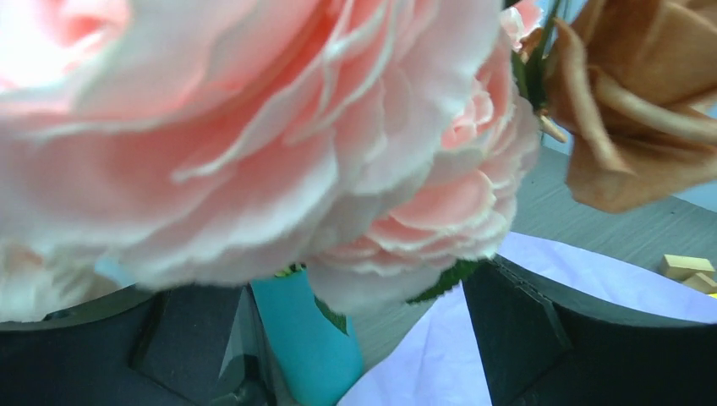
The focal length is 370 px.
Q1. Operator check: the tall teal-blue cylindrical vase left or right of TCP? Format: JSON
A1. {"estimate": "left"}

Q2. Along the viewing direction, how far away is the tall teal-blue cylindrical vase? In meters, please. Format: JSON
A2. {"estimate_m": 0.376}

